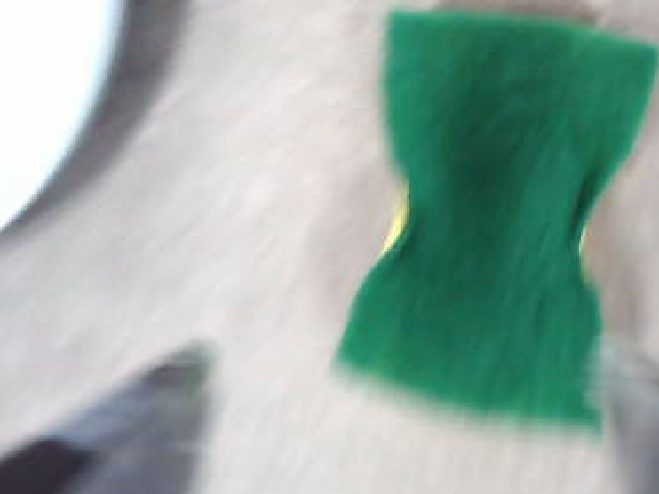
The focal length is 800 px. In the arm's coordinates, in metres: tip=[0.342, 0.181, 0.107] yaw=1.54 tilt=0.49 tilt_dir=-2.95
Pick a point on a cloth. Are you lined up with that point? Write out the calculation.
Cloth: at (498, 219)
Going straight down, the gripper lands at: (435, 339)
Gap right in the picture ~ 0.014 m
Gap up in the picture ~ 0.028 m
Picture right, in the arm's axes = (cos(yaw), sin(yaw)) = (cos(1.54), sin(1.54)) = (0.031, 1.000)
Picture up, in the arm's axes = (-sin(yaw), cos(yaw)) = (-1.000, 0.031)
Move = gap right * picture right + gap up * picture up = 0.014 * (0.031, 1.000) + 0.028 * (-1.000, 0.031) = (-0.028, 0.015) m
Target = tip + move = (0.342, 0.181) + (-0.028, 0.015) = (0.314, 0.196) m
Distance to move = sqrt((-0.028)**2 + 0.015**2) = 0.032 m
Lined up (within 0.02 m)? 0.032 >= 0.02, so no
